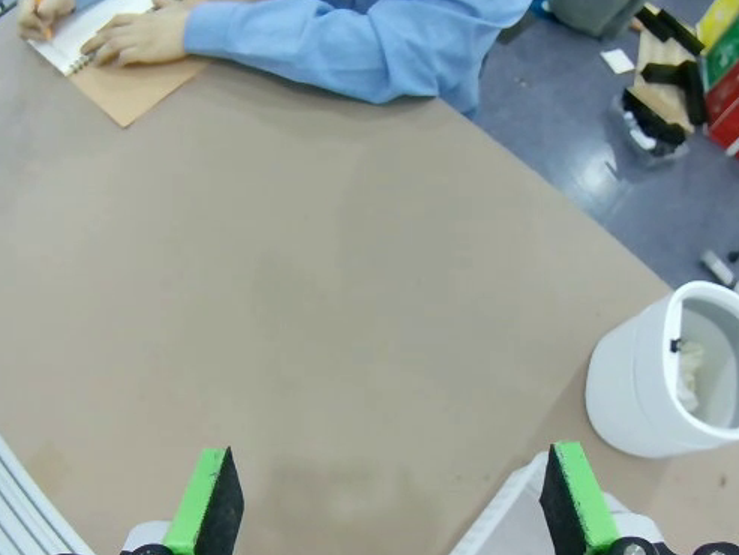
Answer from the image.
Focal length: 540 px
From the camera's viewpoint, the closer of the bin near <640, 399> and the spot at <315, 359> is the bin near <640, 399>.
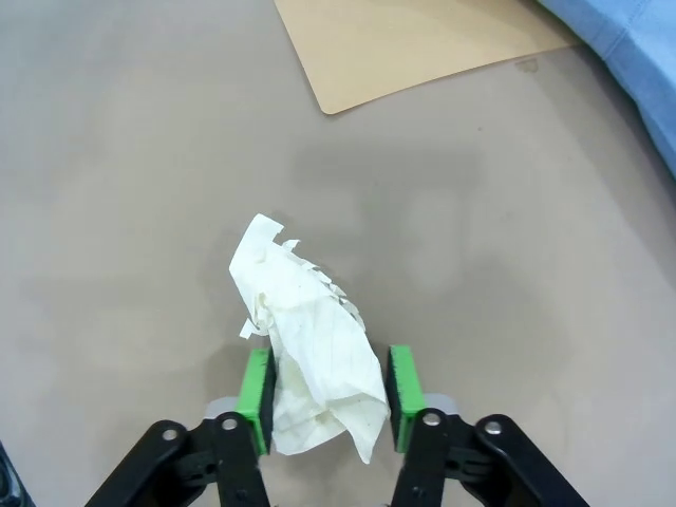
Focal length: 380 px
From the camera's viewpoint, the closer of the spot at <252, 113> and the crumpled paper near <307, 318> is the crumpled paper near <307, 318>.
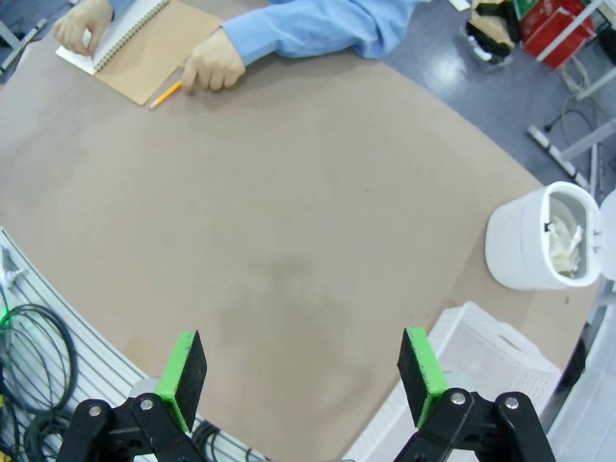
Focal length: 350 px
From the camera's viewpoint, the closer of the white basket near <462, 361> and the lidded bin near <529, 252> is the lidded bin.
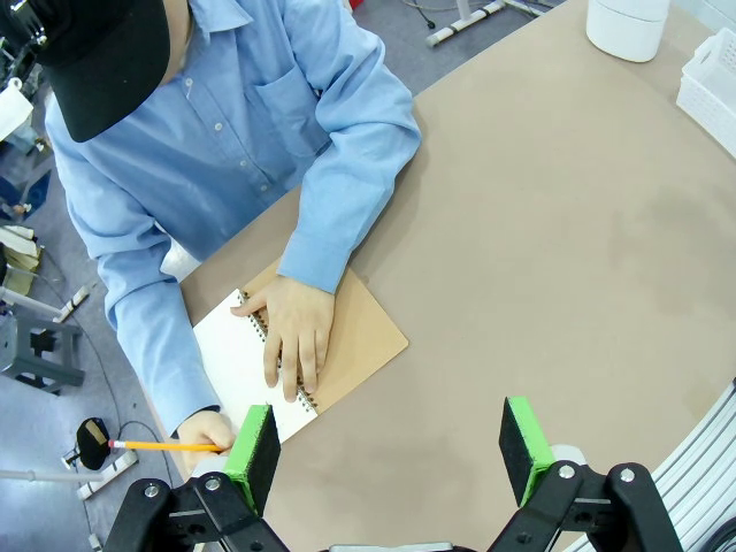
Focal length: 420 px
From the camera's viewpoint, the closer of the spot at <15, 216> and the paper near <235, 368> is the paper near <235, 368>.
